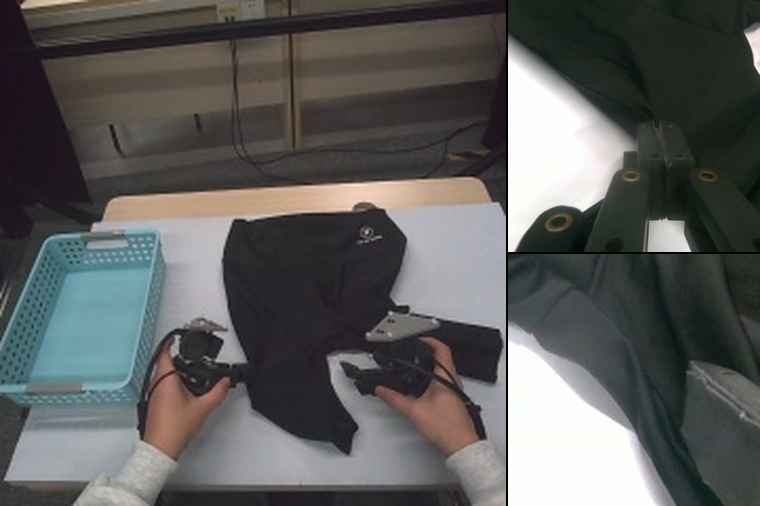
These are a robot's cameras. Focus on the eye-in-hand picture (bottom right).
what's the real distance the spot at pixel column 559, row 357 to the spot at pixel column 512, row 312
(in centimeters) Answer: Around 3.2 cm.
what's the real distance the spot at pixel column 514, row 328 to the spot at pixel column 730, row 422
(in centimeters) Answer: Around 8.4 cm.
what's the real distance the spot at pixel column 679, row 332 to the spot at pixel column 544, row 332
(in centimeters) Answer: Around 4.4 cm.
